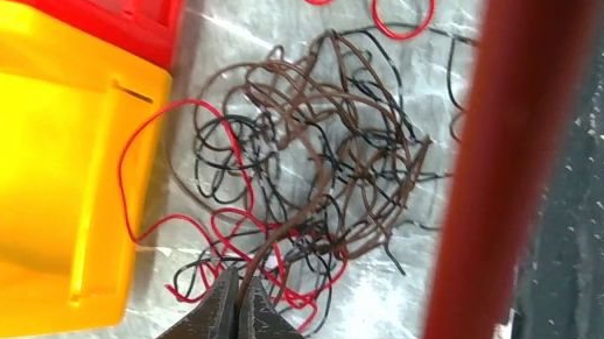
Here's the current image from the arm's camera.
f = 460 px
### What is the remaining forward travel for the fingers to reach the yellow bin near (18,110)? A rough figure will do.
11 centimetres in the pointing direction.

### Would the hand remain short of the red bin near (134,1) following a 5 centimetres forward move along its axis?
yes

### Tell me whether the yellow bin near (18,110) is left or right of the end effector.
Left!

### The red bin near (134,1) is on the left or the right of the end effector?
Left, as far as I can tell.

